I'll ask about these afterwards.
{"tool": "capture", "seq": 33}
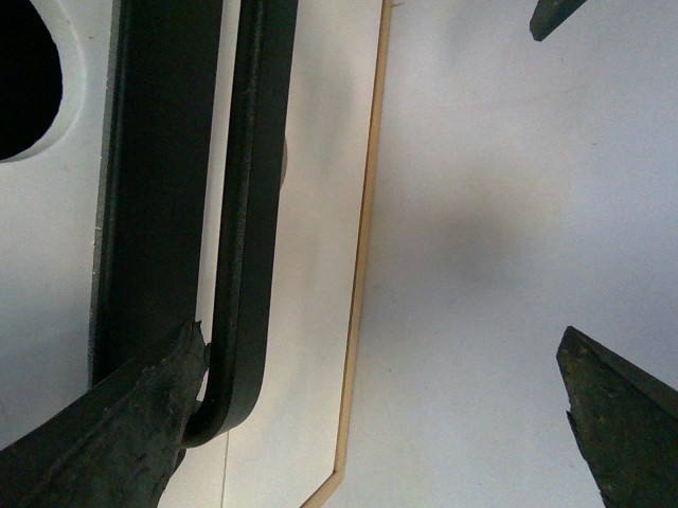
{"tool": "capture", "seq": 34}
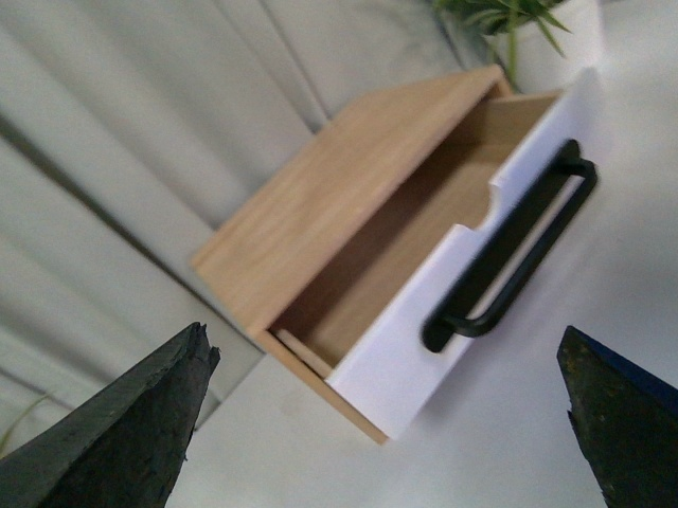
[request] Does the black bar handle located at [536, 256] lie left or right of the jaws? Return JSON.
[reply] {"result": "right"}
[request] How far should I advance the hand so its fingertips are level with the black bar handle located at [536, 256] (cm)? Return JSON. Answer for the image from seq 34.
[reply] {"result_cm": 16.8}
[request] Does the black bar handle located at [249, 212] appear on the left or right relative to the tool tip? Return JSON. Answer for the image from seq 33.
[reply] {"result": "left"}
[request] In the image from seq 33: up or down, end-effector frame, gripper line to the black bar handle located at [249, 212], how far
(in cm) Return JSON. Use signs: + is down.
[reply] {"down_cm": -3.1}
